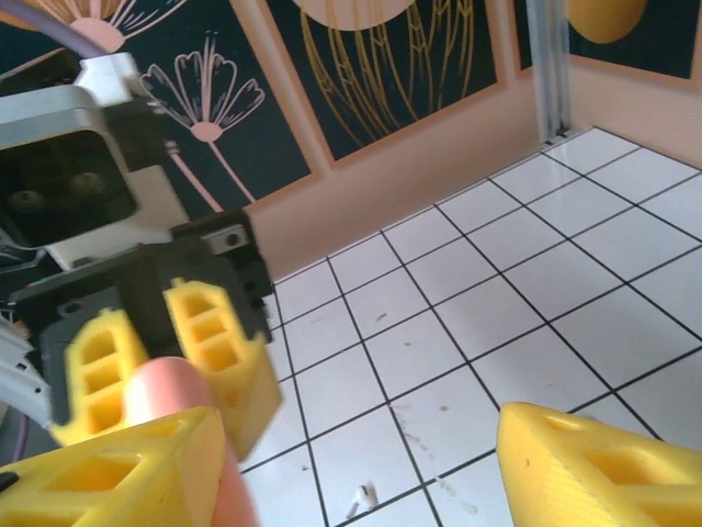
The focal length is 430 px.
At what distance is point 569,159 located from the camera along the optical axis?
0.685m

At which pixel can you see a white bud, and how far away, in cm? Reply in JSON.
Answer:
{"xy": [357, 503], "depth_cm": 41.7}

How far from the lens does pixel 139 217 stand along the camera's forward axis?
0.170m

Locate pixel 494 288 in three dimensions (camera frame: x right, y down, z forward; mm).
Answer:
(183, 26, 551)

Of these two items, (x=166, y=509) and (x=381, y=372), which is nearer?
(x=166, y=509)

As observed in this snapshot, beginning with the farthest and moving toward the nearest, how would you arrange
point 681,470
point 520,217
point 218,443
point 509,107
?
point 509,107
point 520,217
point 218,443
point 681,470

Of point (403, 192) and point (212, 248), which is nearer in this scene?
point (212, 248)

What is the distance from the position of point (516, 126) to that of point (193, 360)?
78.8cm

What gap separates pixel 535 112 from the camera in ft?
2.564

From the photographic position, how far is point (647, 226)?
532 mm

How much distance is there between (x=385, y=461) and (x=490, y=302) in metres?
0.229

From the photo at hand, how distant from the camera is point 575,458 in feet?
0.216

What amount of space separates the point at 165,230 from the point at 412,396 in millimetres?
370

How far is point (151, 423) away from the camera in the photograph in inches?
3.20

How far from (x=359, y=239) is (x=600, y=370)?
414 mm

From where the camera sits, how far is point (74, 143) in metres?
0.123

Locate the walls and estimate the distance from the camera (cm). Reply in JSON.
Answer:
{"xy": [362, 209], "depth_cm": 77.9}

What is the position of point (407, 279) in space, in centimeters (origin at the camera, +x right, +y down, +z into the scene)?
(8.1, 1.6, 62.1)

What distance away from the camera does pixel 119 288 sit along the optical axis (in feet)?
0.539
